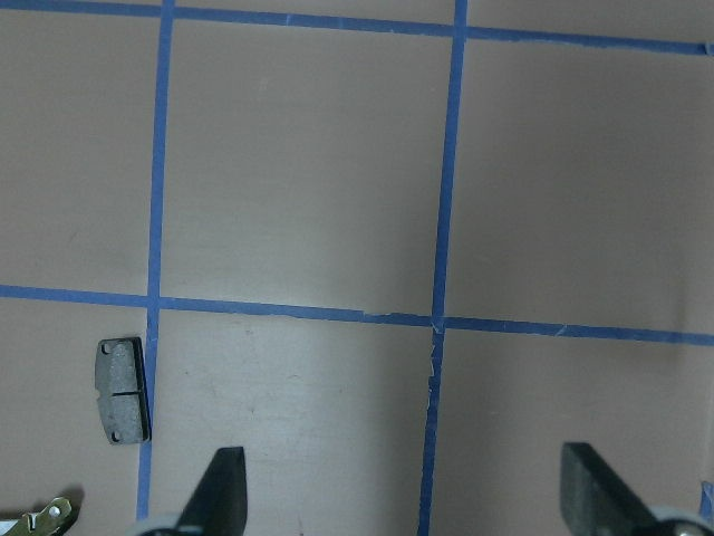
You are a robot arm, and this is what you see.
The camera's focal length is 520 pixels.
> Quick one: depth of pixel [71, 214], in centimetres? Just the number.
43.3
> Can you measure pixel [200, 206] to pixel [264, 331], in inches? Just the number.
4.6
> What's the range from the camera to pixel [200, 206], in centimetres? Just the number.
43.3
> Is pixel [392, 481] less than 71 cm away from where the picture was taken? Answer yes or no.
Yes.
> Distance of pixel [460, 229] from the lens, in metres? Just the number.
0.433
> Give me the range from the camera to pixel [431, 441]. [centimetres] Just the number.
44.2
